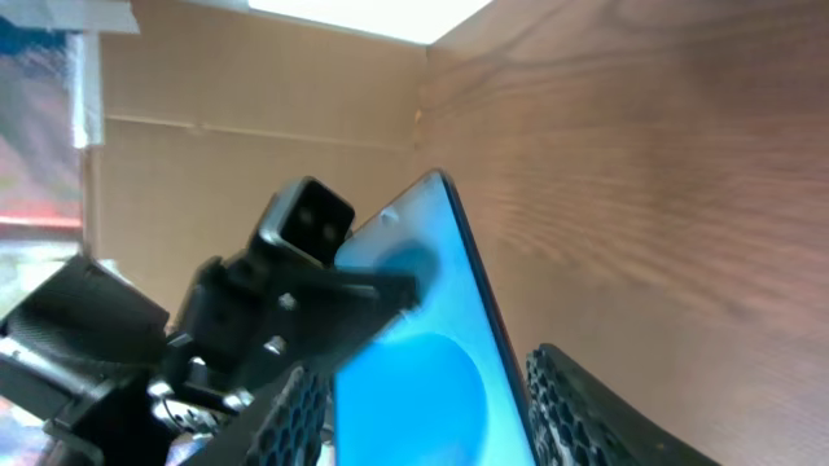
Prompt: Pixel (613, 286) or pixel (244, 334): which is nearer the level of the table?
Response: Pixel (613, 286)

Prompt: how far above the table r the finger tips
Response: Approximately 273 mm

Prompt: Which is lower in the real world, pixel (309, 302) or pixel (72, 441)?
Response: Pixel (309, 302)

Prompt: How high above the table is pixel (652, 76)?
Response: Approximately 0 mm

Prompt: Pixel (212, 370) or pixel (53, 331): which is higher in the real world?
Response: Pixel (53, 331)

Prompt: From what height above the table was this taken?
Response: Approximately 306 mm

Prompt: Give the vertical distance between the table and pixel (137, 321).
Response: Approximately 366 mm

